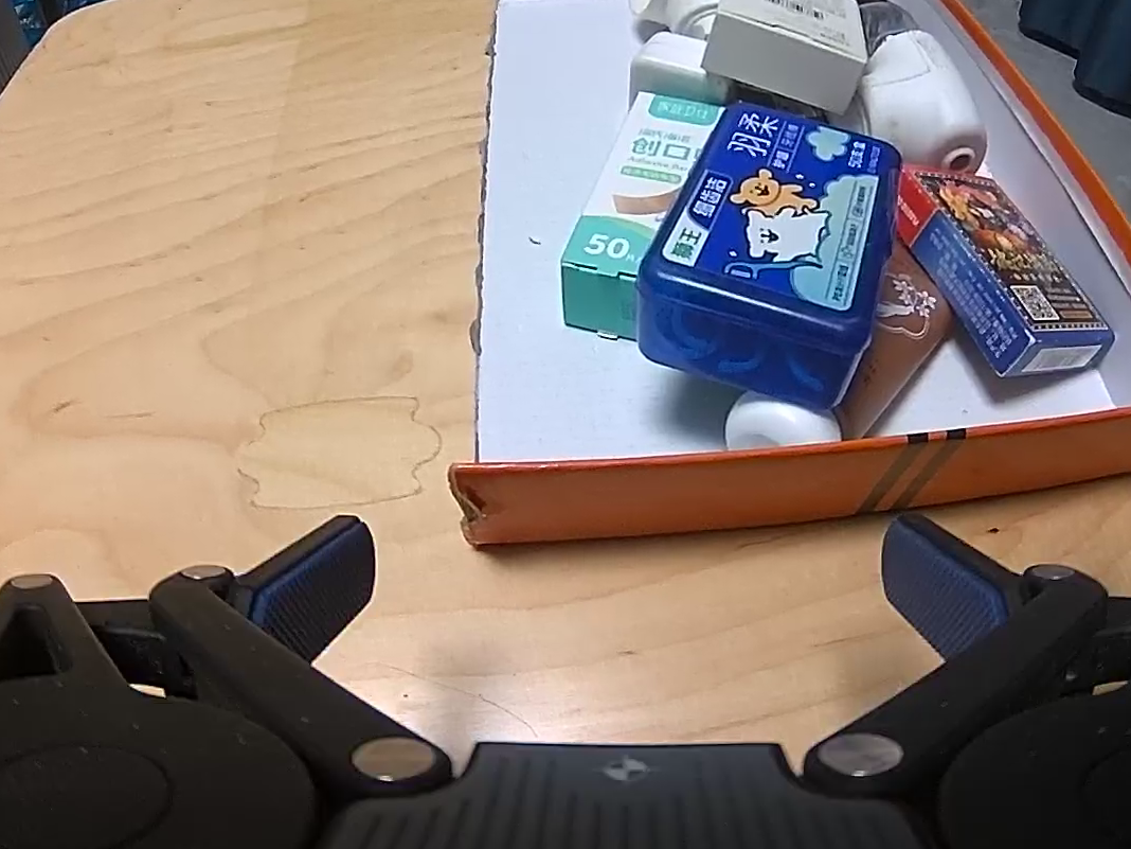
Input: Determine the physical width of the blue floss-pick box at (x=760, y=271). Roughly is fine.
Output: around 58 millimeters
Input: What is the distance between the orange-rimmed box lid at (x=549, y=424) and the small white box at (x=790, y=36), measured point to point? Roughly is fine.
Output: around 165 millimeters
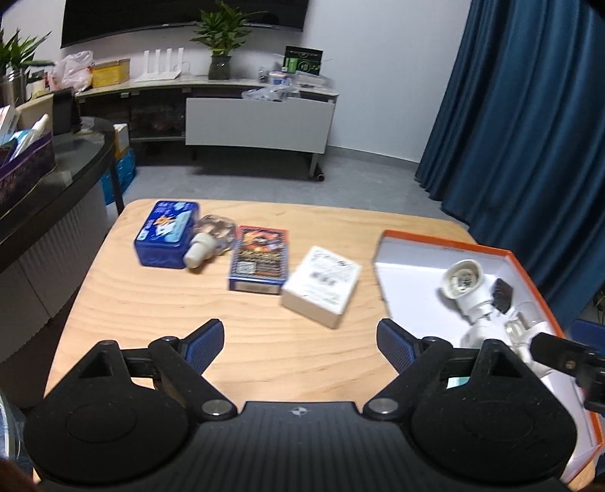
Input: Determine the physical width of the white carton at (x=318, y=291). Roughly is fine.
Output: around 59 millimeters
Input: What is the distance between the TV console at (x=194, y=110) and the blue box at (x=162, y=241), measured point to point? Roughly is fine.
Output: around 946 millimeters
